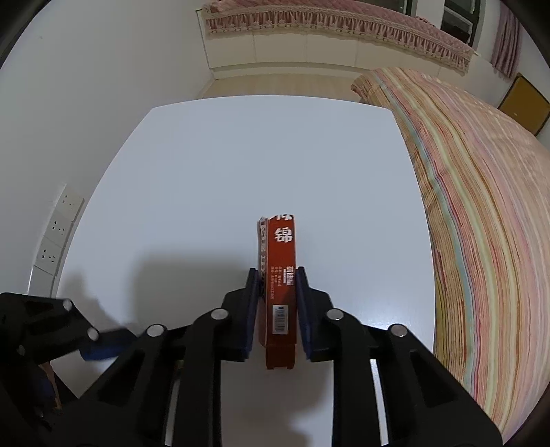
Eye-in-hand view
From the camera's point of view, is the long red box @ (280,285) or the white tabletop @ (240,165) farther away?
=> white tabletop
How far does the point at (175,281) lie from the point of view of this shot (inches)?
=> 5.2
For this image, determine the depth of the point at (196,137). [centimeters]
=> 20.0
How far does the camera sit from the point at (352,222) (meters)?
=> 0.144
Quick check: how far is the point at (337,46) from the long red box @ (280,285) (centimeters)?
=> 148.6
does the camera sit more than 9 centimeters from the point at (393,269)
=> yes
